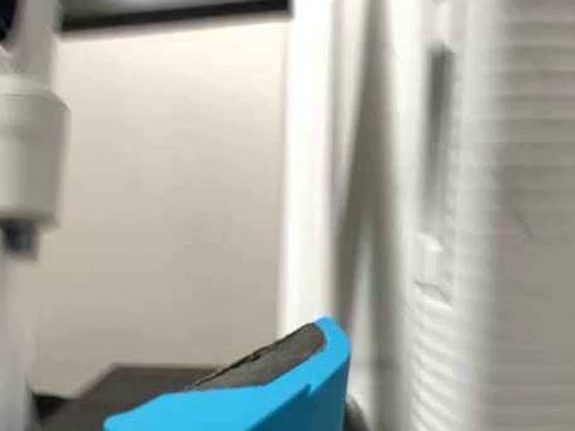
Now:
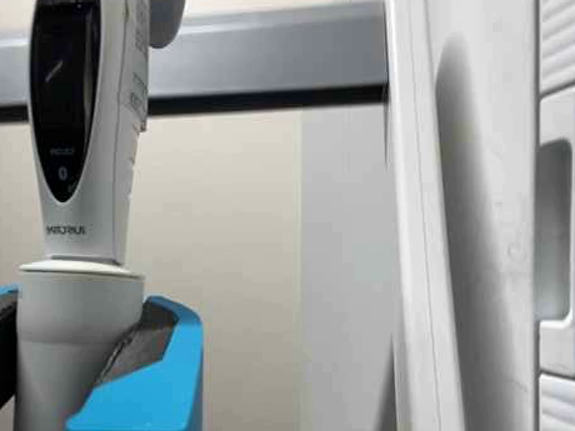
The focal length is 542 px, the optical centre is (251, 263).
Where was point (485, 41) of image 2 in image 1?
out of view
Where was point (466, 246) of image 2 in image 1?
[376, 163]
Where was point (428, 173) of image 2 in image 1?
[320, 83]
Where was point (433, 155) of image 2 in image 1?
[327, 64]
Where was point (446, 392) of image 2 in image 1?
[320, 311]
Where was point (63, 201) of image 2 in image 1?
moved
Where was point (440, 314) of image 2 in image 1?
[321, 233]
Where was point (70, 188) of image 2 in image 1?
moved
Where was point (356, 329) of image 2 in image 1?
hidden
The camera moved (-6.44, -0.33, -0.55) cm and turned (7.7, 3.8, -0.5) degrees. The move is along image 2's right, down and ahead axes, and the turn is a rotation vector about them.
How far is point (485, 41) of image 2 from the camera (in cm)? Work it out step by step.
In image 1: out of view, so can't triangulate
Depth ~ 26.2 cm
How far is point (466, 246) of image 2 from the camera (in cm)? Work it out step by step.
In image 1: (376, 163)
Lens distortion: small
With the camera's turn undone = (376, 163) rotated by (-7.7, -3.8, 0.5) degrees = (338, 239)
Parallax in x = 338 - 466 = -128 px
Pixels from centre = 338 - 251 = 87 px
Depth = (focal length * move right - pixels from centre * move ahead) / parallax = (542 * (-6.44) - 87 * (-0.55)) / (-128) = (-3490.48 - (-47.85)) / (-128) = -3442.63 / (-128) = 26.9 cm
